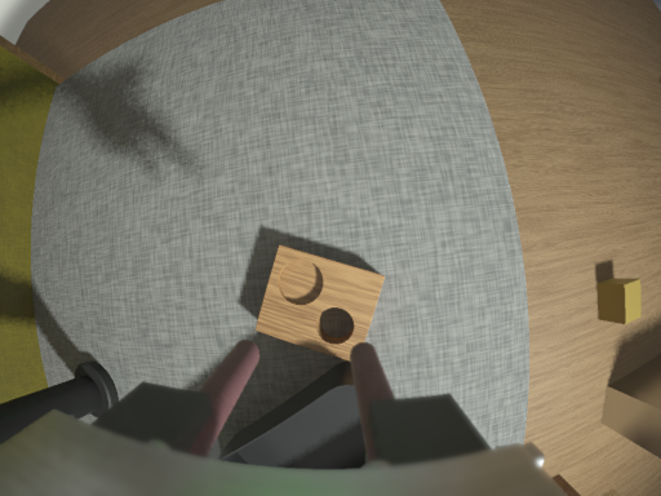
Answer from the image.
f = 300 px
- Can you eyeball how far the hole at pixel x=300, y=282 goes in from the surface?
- ~0.008 m
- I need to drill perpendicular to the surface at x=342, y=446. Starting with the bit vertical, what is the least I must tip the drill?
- ~0°
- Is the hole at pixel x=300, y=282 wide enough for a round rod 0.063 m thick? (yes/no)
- No
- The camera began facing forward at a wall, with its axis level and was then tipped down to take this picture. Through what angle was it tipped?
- ~83°
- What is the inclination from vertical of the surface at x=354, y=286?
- ~90°
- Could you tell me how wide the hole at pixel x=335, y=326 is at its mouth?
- ~0.035 m
